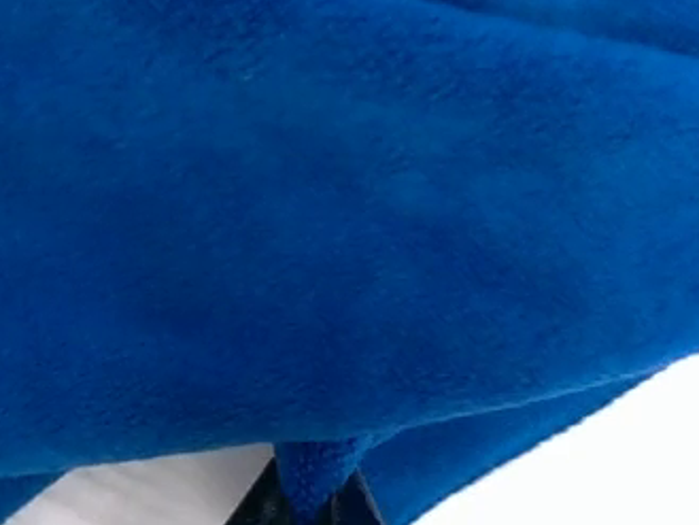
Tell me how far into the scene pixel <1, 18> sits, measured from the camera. 110 mm.
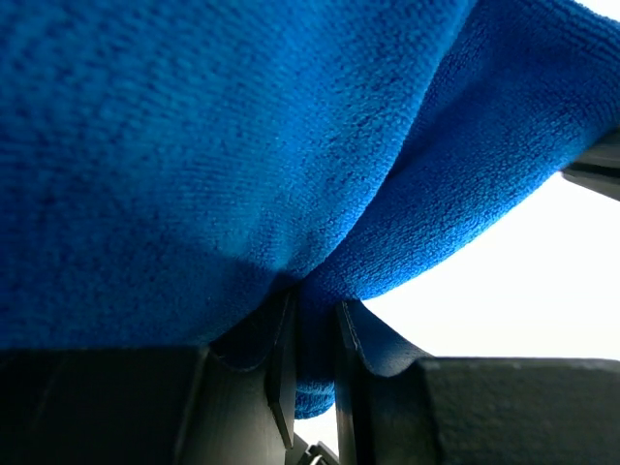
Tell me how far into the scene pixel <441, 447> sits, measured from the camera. 29 mm.
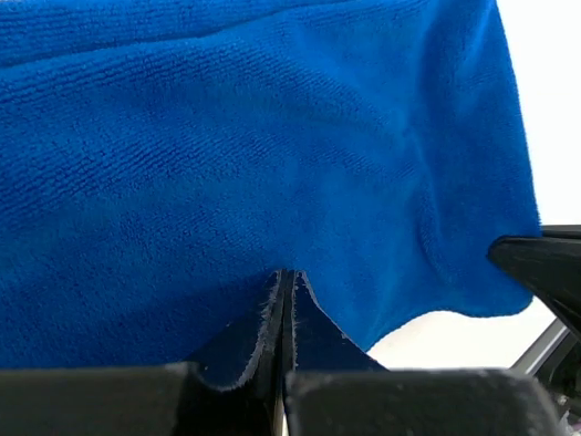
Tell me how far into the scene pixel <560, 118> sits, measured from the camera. 304 mm.
